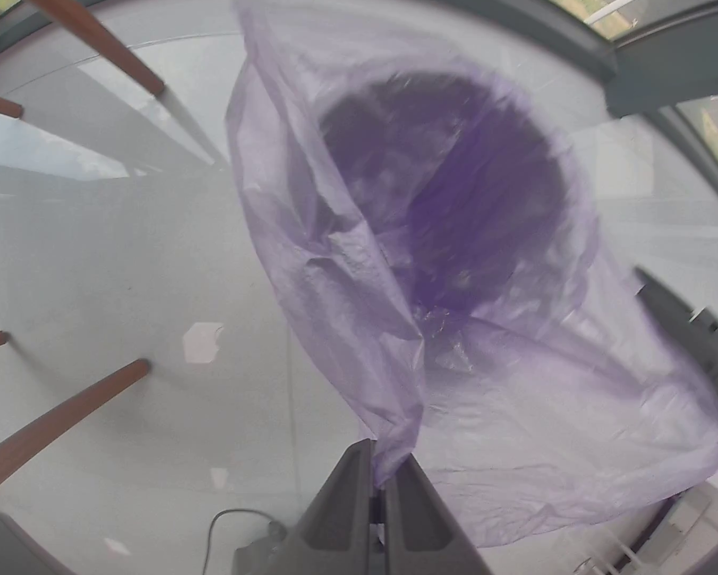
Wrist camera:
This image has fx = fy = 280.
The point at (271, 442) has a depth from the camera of 410 millimeters.
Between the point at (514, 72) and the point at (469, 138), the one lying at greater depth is the point at (514, 72).
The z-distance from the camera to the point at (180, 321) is 359 millimeters.
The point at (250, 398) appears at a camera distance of 393 millimeters.
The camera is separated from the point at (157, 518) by 396 millimeters.
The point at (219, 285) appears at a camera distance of 362 millimeters.
